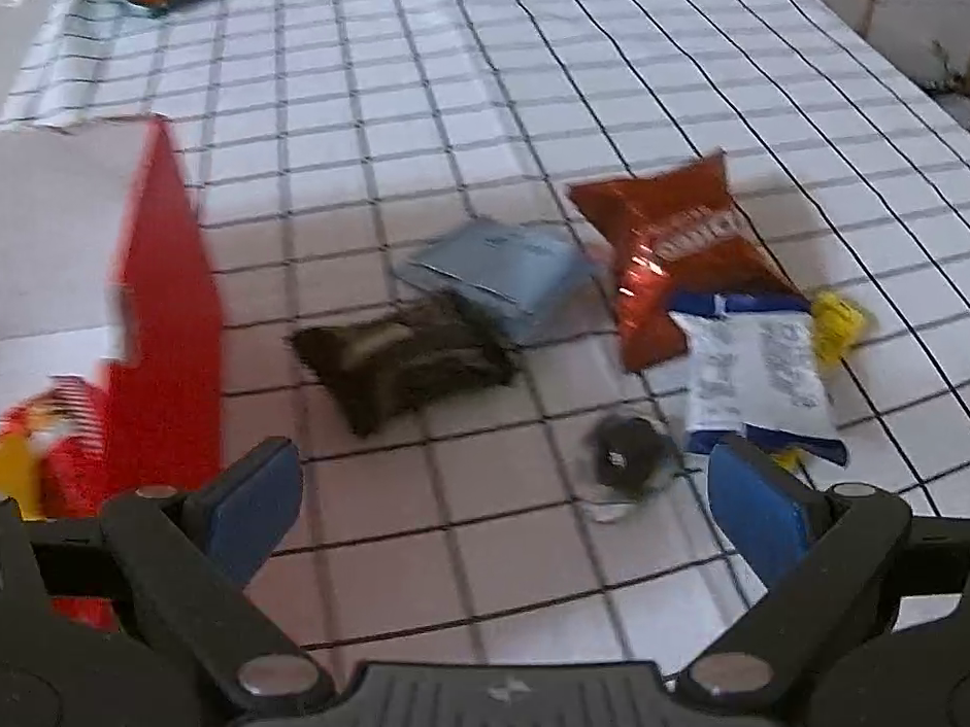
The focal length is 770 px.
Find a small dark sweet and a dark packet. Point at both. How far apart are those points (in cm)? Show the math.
Small dark sweet: pixel (631, 449), depth ≈ 28.6 cm
Dark packet: pixel (437, 347), depth ≈ 29.6 cm
Difference in the image plane ≈ 8.3 cm
Depth difference = 29.6 - 28.6 = 1.0 cm
Total distance = sqrt(difference in the image plane^2 + depth difference^2) = sqrt(8.3^2 + 1.0^2) = 8.4 cm
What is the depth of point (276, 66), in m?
0.512
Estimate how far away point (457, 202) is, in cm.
40.4
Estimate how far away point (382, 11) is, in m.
0.575
